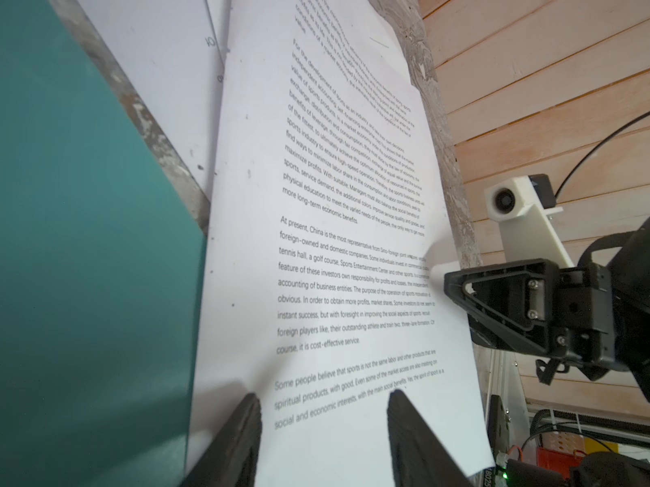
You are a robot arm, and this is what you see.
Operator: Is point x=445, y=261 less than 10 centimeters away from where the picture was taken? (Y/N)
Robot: N
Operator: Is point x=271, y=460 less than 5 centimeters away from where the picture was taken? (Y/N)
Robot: N
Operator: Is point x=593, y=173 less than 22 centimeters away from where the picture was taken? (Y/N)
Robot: N
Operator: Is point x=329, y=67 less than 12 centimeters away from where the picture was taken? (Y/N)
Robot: N
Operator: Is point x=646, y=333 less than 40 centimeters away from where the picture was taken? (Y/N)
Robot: Y
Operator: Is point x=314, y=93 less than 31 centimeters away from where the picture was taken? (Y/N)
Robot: Y
